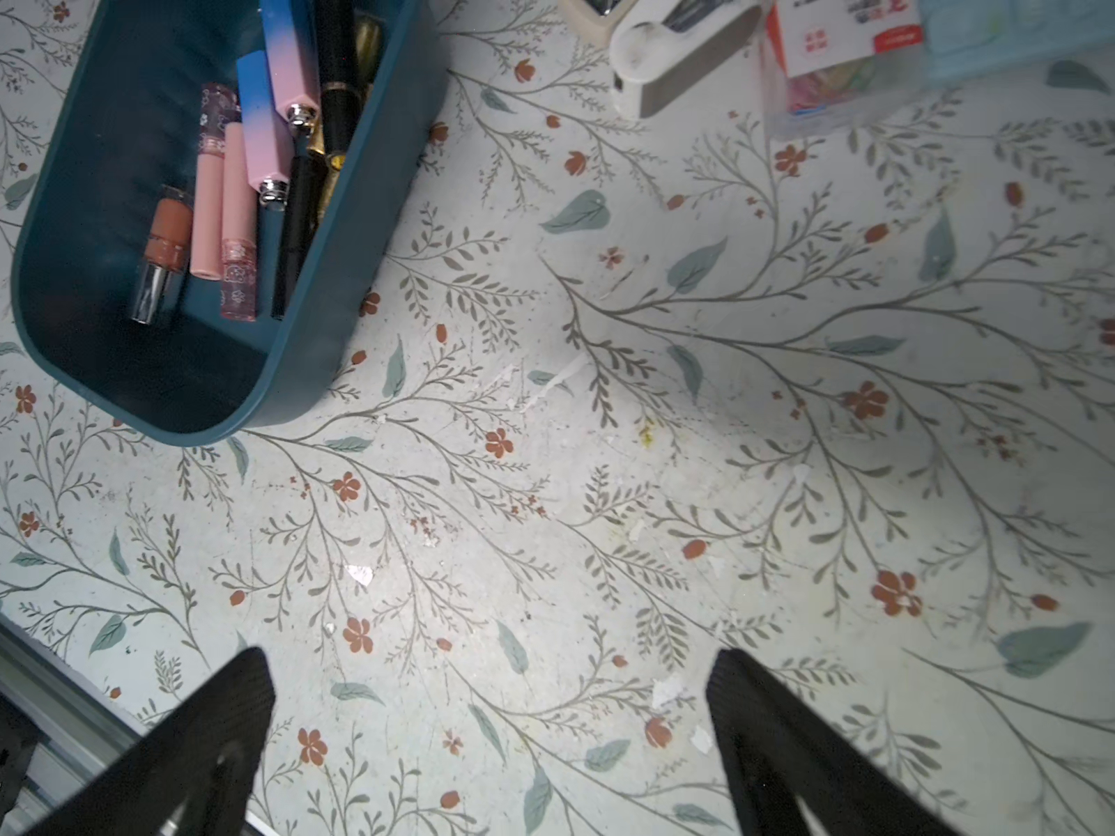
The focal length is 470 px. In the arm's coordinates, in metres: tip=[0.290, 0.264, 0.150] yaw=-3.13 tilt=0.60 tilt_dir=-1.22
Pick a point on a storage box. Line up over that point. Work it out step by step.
Storage box: pixel (209, 375)
Going straight down, the gripper lands at: (563, 550)
Gap right in the picture ≈ -0.199 m
Gap up in the picture ≈ 0.084 m
Picture right, in the arm's axes = (cos(yaw), sin(yaw)) = (cos(-3.13), sin(-3.13)) = (-1.000, -0.012)
Picture up, in the arm's axes = (-sin(yaw), cos(yaw)) = (0.012, -1.000)
Move = gap right × picture right + gap up × picture up = -0.199 × (-1.000, -0.012) + 0.084 × (0.012, -1.000) = (0.200, -0.082) m
Goal = tip + move = (0.290, 0.264) + (0.200, -0.082) = (0.490, 0.182) m
Length of the move = √(0.200² + (-0.082)²) = 0.216 m
Already lined up (within 0.02 m)? 0.216 ≥ 0.02, so no
